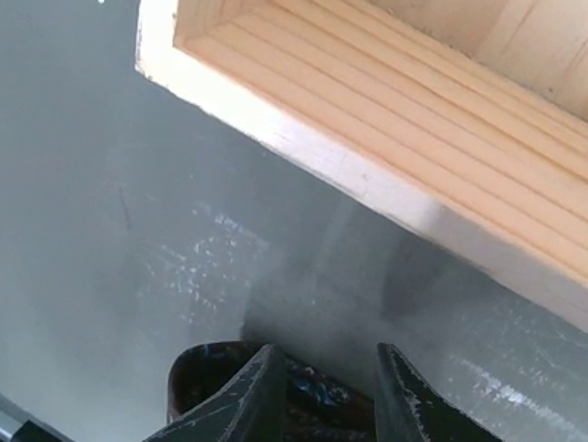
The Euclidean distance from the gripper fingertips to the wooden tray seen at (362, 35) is 7.8 cm.
